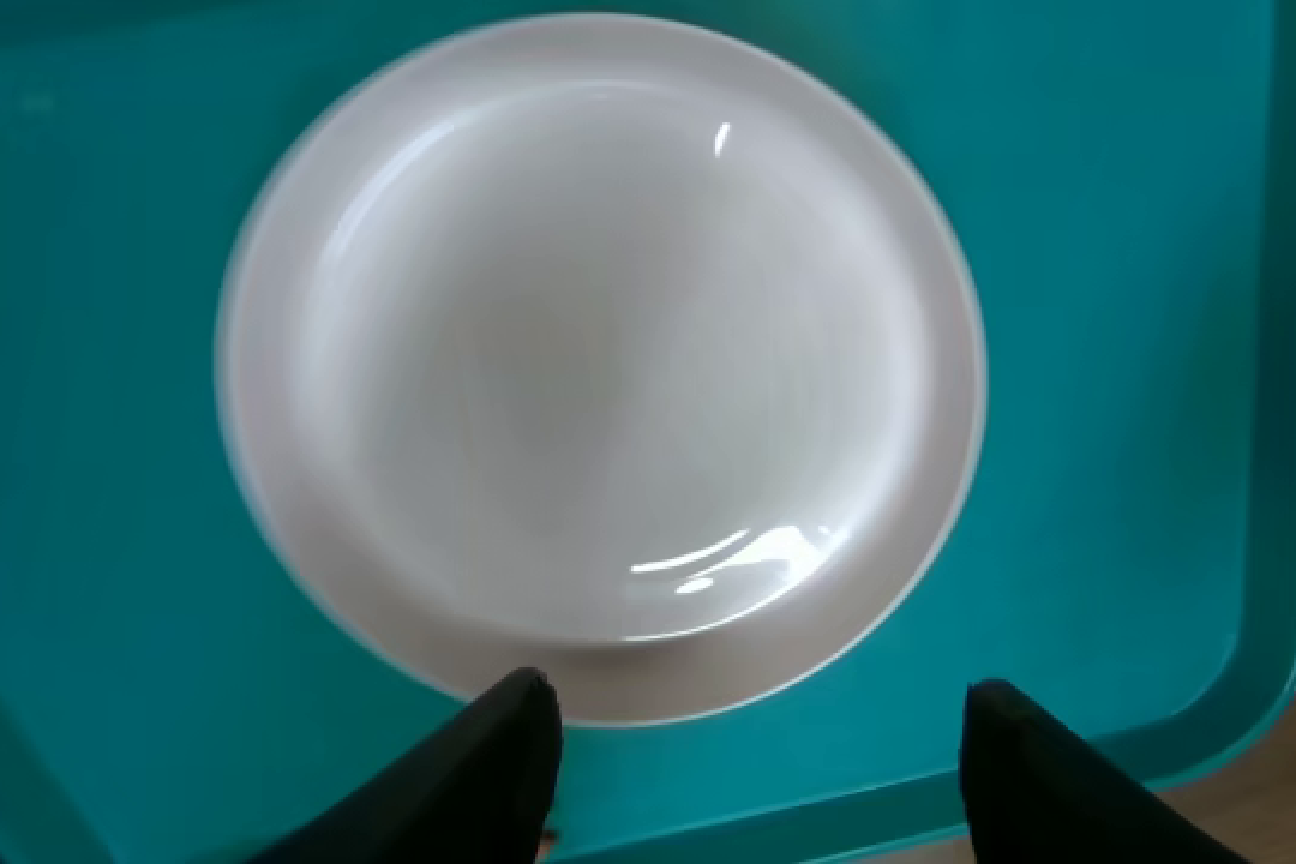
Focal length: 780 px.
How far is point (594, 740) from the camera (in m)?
0.256
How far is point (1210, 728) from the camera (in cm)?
27.8
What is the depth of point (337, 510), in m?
0.208
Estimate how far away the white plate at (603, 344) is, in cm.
19.8
